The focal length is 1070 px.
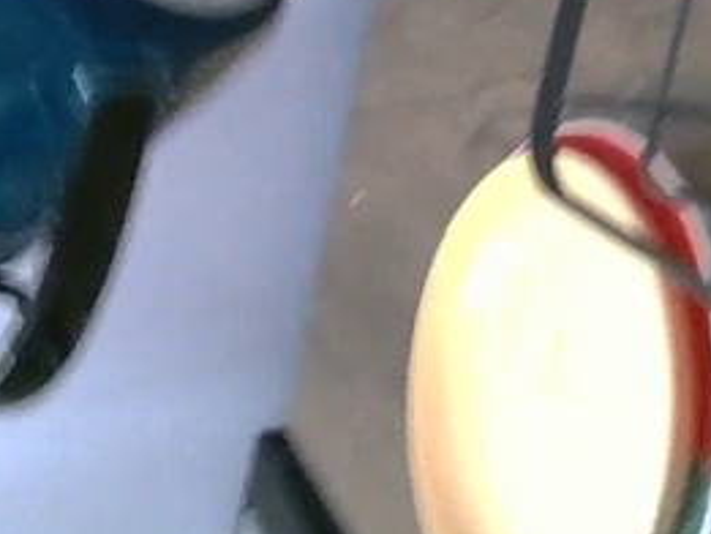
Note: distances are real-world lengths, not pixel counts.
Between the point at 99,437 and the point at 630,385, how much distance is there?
0.591 meters

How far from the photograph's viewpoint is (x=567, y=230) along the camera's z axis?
1.528 ft

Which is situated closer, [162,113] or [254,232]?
[162,113]

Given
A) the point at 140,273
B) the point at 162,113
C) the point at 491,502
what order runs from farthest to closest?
the point at 140,273 > the point at 491,502 > the point at 162,113

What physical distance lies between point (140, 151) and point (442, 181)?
493 mm

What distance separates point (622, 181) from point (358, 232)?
0.376m

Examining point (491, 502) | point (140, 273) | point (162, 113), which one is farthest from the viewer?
point (140, 273)

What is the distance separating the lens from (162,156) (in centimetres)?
84.3

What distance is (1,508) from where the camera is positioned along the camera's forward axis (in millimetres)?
902

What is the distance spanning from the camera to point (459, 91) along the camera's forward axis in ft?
2.100

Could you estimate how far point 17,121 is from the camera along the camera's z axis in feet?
0.533

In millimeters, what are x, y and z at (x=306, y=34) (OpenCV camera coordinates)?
(-40, -189, 846)

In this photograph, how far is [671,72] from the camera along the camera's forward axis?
1.470 feet

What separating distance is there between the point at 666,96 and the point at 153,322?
54.1cm

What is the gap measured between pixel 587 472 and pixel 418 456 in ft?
0.364

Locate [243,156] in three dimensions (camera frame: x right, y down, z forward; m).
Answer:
(-0.092, -0.091, 0.864)

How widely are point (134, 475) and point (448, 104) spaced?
0.463m

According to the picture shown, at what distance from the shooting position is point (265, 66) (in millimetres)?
845

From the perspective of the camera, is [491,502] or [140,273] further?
[140,273]

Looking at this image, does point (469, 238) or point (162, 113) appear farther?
point (469, 238)

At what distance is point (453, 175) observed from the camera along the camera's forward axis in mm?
638

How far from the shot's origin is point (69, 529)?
928 mm

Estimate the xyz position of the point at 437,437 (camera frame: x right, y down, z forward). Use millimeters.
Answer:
(40, 82, 537)
